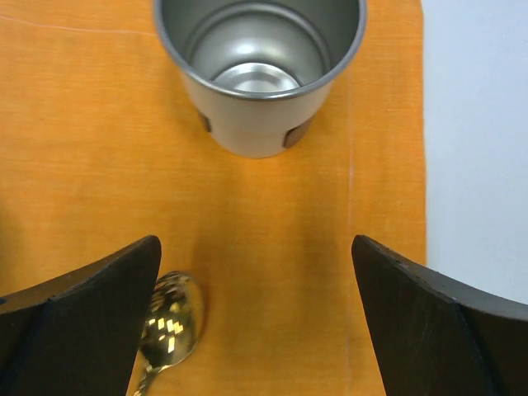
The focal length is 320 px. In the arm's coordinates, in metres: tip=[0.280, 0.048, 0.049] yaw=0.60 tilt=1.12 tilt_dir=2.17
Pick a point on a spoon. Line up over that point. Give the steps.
Spoon: at (175, 318)
Where the gripper would land: (255, 250)
Error right in the picture ≈ -0.037 m
Error up in the picture ≈ -0.033 m
Picture right, in the arm's axes = (cos(yaw), sin(yaw)) = (cos(0.60), sin(0.60)) = (0.825, 0.565)
Picture up, in the arm's axes = (-sin(yaw), cos(yaw)) = (-0.565, 0.825)
Move = error right × picture right + error up × picture up = -0.037 × (0.825, 0.565) + (-0.033) × (-0.565, 0.825) = (-0.012, -0.048) m
Goal = tip + move = (0.280, 0.048) + (-0.012, -0.048) = (0.268, 0.000) m
Length of the move = √((-0.012)² + (-0.048)²) = 0.049 m
Lined up to begin with (within 0.02 m)? 0.049 ≥ 0.02, so no
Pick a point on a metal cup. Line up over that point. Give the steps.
Metal cup: at (261, 63)
Where the gripper would land: (255, 250)
Error right in the picture ≈ 0.001 m
Error up in the picture ≈ 0.112 m
Picture right, in the arm's axes = (cos(yaw), sin(yaw)) = (cos(0.60), sin(0.60)) = (0.825, 0.565)
Picture up, in the arm's axes = (-sin(yaw), cos(yaw)) = (-0.565, 0.825)
Move = error right × picture right + error up × picture up = 0.001 × (0.825, 0.565) + 0.112 × (-0.565, 0.825) = (-0.062, 0.093) m
Goal = tip + move = (0.280, 0.048) + (-0.062, 0.093) = (0.218, 0.141) m
Length of the move = √((-0.062)² + 0.093²) = 0.112 m
Lined up to begin with (within 0.02 m)? 0.112 ≥ 0.02, so no
